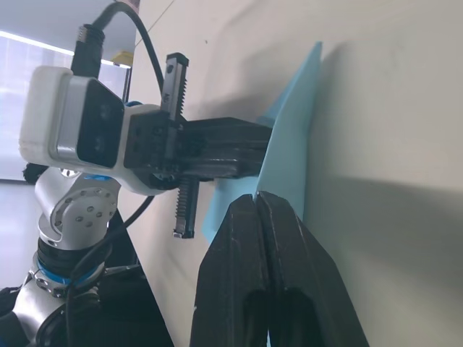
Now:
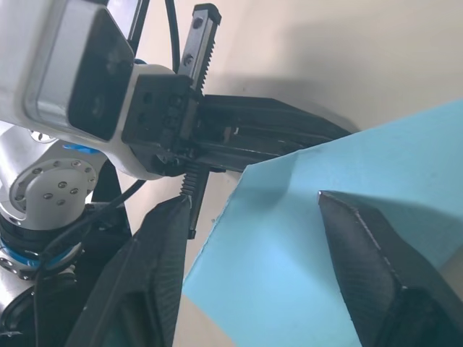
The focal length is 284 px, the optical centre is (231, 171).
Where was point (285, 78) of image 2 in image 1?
[245, 95]
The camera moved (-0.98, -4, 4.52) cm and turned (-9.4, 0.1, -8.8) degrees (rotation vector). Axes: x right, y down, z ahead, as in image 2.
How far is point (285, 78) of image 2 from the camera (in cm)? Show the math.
In image 1: (245, 95)
Lens distortion: small
With the camera's turn undone = (245, 95) rotated by (9.4, -0.1, 8.8) degrees = (261, 46)
Shift in y = 46 − 78 = -32 px
Pixels from centre = 46 − 171 = -125 px
Depth = (focal length × move down − pixels from centre × move ahead) / shift = (284 × (-4) − (-125) × 4.52) / (-32) = (-1136 − (-565)) / (-32) = -571 / (-32) = 17.8 cm
